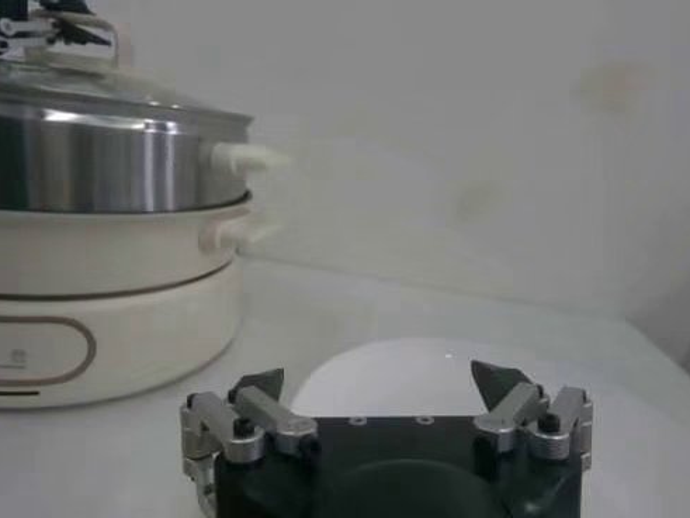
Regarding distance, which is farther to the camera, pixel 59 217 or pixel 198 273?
pixel 198 273

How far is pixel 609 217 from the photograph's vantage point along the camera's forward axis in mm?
654

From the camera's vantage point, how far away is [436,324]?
578 millimetres

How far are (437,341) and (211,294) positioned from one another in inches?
8.82

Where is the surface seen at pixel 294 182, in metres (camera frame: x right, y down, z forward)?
(-0.076, -0.116, 0.711)

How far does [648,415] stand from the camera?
1.297 ft

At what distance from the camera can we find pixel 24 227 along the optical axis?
294mm

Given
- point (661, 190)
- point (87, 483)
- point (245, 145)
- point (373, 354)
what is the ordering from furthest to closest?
point (661, 190)
point (373, 354)
point (245, 145)
point (87, 483)

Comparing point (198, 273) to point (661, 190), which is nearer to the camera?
point (198, 273)

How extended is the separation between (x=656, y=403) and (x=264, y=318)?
423 millimetres

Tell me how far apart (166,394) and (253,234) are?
148mm

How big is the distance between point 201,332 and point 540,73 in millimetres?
550

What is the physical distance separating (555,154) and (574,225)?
0.108 m

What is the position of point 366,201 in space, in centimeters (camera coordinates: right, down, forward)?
(3.2, -8.5, 70.1)

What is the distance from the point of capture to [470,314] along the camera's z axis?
0.624 metres

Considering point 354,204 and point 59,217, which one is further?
point 354,204

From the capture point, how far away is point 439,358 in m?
0.449

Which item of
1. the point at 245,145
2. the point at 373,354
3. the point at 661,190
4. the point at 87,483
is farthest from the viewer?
the point at 661,190

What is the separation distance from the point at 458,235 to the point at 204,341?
0.424 metres

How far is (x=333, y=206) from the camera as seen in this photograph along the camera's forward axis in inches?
27.95

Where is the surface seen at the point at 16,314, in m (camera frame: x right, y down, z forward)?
(-0.217, 0.037, 0.309)

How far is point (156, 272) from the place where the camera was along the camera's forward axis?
34.6cm

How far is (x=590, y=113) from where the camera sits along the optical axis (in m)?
0.627
